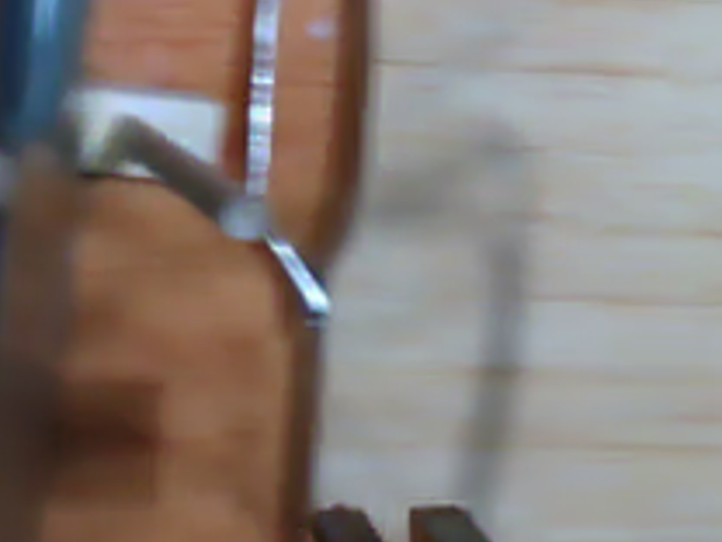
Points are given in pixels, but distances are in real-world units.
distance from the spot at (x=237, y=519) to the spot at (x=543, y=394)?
83mm

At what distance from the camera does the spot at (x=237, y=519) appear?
402mm

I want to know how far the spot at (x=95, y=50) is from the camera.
366mm

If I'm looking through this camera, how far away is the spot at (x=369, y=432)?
393mm

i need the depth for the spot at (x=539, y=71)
389mm

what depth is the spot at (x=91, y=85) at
367mm

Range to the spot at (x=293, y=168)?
388mm

